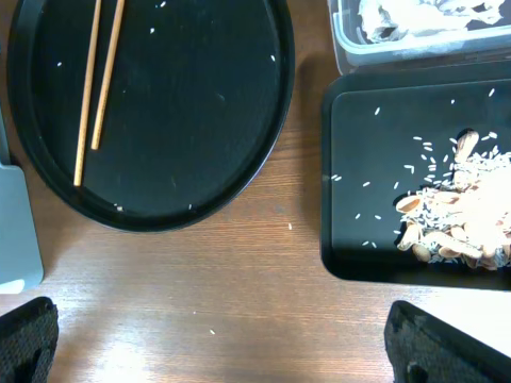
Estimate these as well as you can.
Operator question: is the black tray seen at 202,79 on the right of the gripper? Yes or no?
No
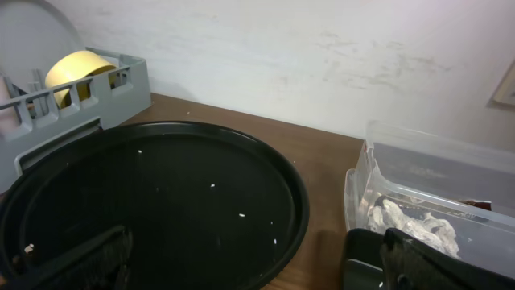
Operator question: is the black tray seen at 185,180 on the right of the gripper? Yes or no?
No
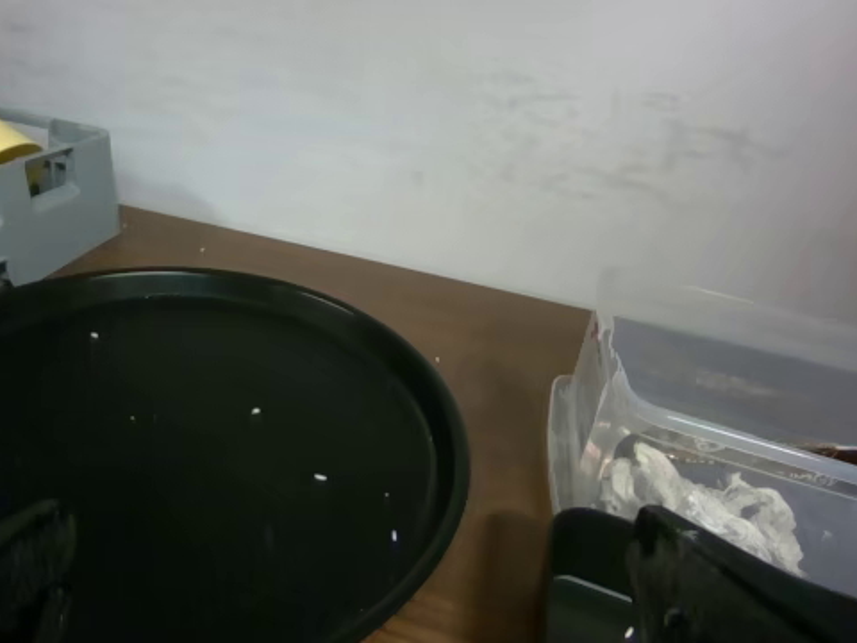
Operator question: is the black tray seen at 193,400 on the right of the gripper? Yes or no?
No
